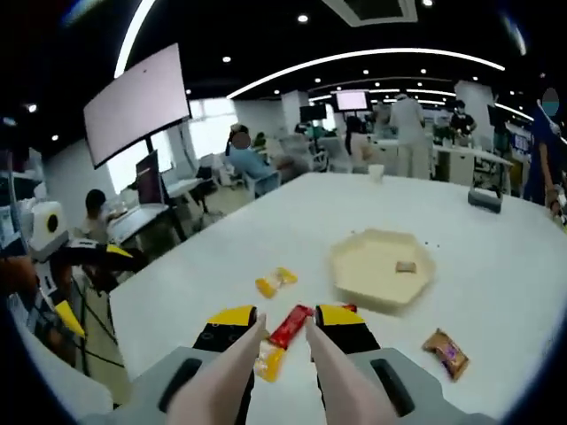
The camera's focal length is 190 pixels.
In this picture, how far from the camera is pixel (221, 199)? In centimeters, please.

Looks like 374.7 cm.

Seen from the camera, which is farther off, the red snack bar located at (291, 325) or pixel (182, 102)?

Farther: pixel (182, 102)

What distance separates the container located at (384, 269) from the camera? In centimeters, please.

Around 32.3 cm.

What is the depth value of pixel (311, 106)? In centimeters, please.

335.7 cm.

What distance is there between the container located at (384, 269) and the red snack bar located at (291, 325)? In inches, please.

About 8.1 in.

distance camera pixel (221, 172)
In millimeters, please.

The depth is 4505 mm.

